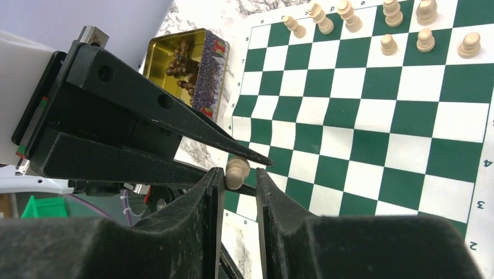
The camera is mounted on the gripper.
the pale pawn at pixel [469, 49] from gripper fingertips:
24.2 centimeters
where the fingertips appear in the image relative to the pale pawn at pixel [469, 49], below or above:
below
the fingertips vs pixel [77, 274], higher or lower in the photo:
higher
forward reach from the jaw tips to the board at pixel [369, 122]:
11.6 centimeters
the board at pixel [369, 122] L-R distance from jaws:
14.2 centimeters to the right
